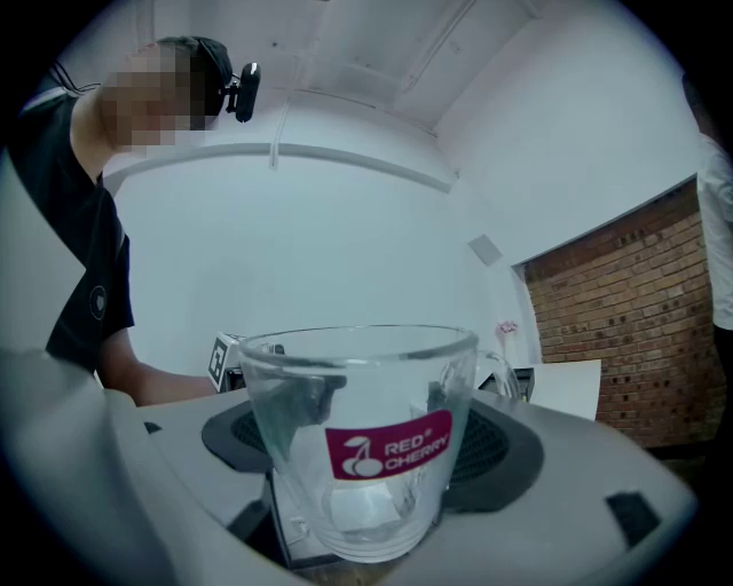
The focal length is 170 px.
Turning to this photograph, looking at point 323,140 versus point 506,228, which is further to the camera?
point 506,228

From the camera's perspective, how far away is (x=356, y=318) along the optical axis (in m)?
0.63

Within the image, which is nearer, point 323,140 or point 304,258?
point 304,258

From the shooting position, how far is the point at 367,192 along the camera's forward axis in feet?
2.73

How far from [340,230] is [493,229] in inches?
41.01

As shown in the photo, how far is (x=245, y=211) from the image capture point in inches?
22.93

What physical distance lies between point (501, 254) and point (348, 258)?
0.97 metres

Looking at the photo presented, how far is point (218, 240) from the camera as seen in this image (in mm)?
516

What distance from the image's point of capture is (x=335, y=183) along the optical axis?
0.78m

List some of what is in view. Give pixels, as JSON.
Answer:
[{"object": "clear glass cup", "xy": [363, 435]}]

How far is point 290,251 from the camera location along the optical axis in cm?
61.0

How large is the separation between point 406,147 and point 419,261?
95.5 centimetres

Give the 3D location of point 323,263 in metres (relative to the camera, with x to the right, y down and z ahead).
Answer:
(-0.169, -0.113, 0.645)

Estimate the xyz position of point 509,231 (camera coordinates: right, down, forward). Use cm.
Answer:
(92.5, -40.3, 90.6)

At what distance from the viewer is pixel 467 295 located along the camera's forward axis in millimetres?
889

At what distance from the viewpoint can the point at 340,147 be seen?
2.658 feet

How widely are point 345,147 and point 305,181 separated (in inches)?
14.50

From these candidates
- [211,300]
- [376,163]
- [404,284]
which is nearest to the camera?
[211,300]
